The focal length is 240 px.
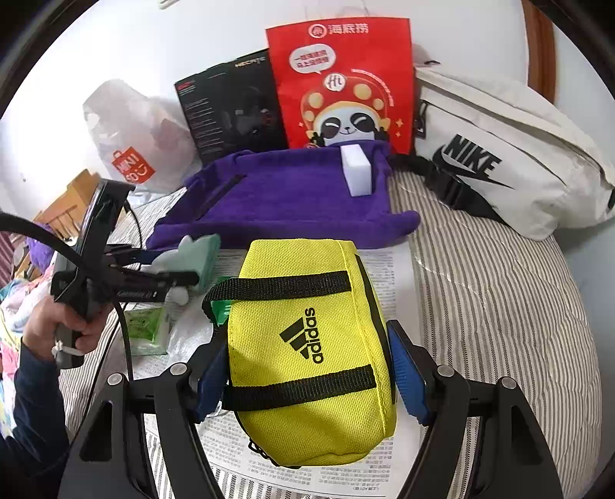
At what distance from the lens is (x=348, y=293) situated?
4.28 inches

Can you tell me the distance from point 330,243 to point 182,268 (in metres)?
0.201

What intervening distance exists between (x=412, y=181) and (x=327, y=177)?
0.143 metres

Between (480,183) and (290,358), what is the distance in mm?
339

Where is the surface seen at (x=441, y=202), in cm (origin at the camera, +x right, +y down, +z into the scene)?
(19.5, -8.9, 31.2)

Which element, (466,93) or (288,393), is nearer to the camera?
(288,393)

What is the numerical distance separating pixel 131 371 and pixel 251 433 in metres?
0.223

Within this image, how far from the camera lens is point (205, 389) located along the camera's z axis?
6.7 centimetres

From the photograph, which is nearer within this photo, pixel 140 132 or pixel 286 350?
pixel 286 350

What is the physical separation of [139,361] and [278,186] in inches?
13.14

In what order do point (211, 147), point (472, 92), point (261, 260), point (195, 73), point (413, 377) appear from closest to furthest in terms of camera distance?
point (413, 377)
point (261, 260)
point (472, 92)
point (195, 73)
point (211, 147)

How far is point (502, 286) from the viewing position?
0.675ft

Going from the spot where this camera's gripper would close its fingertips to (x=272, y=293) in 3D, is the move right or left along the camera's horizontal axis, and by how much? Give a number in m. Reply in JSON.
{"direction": "left", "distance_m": 0.019}

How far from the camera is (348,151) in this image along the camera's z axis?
330 millimetres

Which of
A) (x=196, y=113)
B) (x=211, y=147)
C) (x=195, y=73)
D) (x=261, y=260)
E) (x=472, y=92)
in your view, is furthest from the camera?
(x=211, y=147)

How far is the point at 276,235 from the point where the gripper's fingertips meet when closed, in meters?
0.164

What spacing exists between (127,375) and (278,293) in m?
0.254

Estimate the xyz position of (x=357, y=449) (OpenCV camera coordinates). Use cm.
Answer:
(1.8, 7.8, 7.3)

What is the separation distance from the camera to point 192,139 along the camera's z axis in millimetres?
437

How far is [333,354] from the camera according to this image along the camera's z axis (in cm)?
9.3

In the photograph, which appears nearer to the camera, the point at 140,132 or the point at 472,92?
the point at 472,92

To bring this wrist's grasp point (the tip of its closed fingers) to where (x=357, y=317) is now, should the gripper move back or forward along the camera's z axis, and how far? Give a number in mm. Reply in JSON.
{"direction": "back", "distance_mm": 27}

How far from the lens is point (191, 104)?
1.152 feet

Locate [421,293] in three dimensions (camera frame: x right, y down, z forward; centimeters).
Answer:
(11.0, 3.3, 22.0)

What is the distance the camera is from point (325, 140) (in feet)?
1.254

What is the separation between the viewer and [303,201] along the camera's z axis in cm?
34.3

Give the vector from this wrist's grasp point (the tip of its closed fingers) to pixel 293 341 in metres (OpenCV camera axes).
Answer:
(-0.009, -0.002, -0.033)
